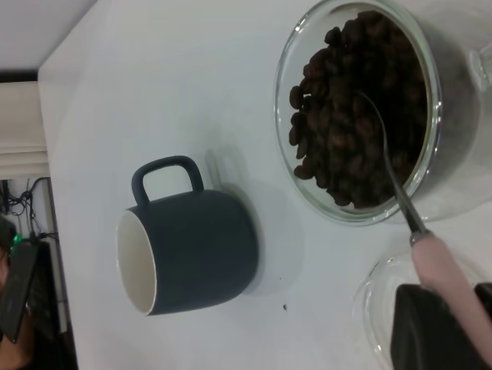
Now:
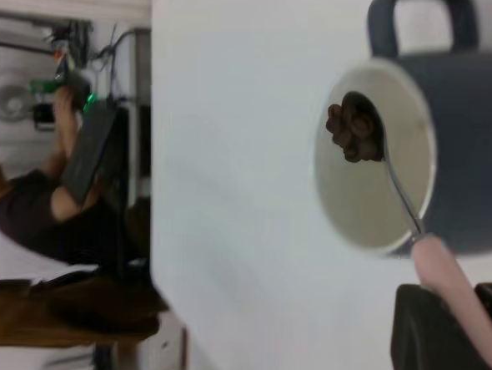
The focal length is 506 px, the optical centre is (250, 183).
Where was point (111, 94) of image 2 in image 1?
[33, 232]
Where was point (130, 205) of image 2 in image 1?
[62, 330]
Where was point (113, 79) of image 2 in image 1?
[33, 219]
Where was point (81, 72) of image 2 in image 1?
[5, 217]
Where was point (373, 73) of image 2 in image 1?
[130, 217]
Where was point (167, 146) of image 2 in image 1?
[75, 271]
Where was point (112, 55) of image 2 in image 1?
[29, 199]
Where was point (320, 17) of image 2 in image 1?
hidden
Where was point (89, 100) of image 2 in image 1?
[15, 240]
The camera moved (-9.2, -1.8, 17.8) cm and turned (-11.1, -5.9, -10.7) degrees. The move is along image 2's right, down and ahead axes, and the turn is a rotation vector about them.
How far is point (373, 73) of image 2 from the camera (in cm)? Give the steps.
Match in image 1: (130, 217)
Lens distortion: small
Corrected for the turn = (130, 217) rotated by (11.1, 5.9, 10.7) degrees = (188, 101)
Disparity in x = 188 - 373 = -185 px
Pixels from centre = 188 - 250 = -62 px
Depth = (focal length · move right - pixels from centre · move ahead) / disparity = (506 · (-9.2) - (-62) · 17.8) / (-185) = (-4655.2 - (-1103.6)) / (-185) = -3551.6 / (-185) = 19.2 cm
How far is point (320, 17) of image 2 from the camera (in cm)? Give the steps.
Match in image 1: hidden, so can't triangulate
Depth by eye ≈ 36.3 cm
